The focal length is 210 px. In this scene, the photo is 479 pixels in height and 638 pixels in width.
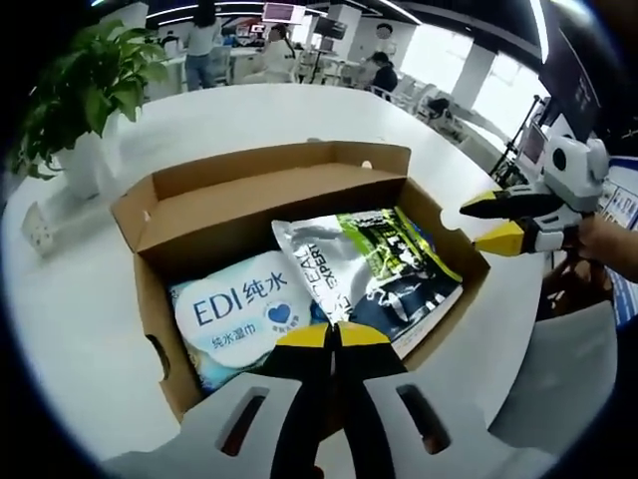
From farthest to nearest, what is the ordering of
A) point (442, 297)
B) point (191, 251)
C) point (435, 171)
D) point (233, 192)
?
1. point (435, 171)
2. point (233, 192)
3. point (442, 297)
4. point (191, 251)

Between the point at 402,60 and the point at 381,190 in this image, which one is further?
the point at 402,60

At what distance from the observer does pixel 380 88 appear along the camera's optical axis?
224.9cm

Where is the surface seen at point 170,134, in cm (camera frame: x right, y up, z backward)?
(-36.4, 22.5, -35.2)

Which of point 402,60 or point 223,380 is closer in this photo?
point 223,380

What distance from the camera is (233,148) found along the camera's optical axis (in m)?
0.35

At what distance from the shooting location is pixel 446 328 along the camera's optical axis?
135 millimetres

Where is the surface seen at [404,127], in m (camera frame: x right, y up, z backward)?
(0.284, 0.385, -0.682)

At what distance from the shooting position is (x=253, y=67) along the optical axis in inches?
79.36

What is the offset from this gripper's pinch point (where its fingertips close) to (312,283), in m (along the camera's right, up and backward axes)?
(-0.007, 0.016, -0.011)

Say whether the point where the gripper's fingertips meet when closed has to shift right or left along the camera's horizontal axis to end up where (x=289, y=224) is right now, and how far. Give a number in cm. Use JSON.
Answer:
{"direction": "left", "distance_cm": 2.7}

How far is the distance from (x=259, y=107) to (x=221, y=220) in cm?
52.1

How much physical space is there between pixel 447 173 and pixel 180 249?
616 millimetres

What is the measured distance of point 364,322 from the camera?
12.7 cm

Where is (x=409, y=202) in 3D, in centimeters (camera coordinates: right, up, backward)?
(10.1, 3.6, -24.7)

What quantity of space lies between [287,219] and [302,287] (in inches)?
2.39

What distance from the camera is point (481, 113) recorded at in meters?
3.22

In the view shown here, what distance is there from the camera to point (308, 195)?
184 millimetres

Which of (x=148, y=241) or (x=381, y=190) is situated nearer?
(x=148, y=241)

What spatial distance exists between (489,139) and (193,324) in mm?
2634

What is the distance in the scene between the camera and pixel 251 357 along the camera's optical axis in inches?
4.49

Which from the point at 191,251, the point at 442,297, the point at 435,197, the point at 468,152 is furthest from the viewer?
the point at 468,152

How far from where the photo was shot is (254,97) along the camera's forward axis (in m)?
0.57

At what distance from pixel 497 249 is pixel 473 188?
49.9 centimetres

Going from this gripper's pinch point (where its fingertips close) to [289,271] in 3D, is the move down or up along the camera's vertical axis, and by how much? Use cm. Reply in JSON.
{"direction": "up", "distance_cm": 2.0}

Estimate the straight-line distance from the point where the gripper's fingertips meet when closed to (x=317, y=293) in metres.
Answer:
0.01

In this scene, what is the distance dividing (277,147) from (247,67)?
9.223 feet
